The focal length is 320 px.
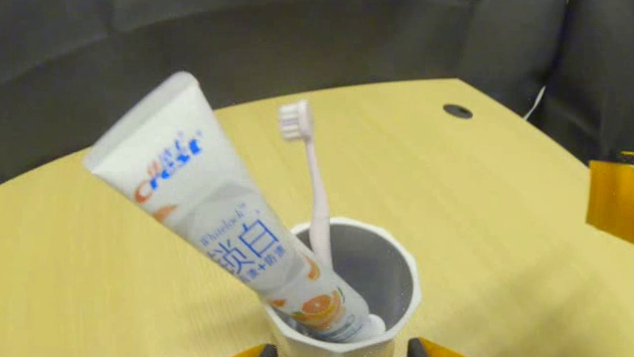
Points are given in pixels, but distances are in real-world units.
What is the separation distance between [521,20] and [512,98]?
0.215m

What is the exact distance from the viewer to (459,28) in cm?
46.8

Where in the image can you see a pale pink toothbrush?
(315, 181)

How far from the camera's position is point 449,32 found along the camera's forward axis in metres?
0.479

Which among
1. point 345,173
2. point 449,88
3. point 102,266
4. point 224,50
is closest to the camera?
point 102,266

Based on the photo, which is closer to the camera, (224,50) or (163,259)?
(163,259)

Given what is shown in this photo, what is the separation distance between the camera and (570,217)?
318 mm

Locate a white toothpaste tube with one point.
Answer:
(211, 201)

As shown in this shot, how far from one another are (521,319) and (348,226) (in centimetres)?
21.4

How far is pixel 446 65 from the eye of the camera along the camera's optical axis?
543 millimetres

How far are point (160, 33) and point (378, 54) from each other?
37.1cm

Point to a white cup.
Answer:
(366, 356)

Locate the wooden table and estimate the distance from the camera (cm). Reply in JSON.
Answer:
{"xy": [90, 300], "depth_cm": 23.1}

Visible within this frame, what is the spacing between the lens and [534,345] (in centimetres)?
19.6

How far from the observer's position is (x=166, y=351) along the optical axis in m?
0.202

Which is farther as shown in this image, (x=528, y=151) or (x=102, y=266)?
(x=528, y=151)

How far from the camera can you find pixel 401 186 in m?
0.358

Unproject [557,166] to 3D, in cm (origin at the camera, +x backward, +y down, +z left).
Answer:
(-40.2, -3.7, -38.0)

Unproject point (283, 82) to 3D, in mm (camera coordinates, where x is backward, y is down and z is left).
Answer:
(-534, -193, 59)

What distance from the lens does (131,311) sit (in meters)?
0.228

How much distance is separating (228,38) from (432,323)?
1.679ft
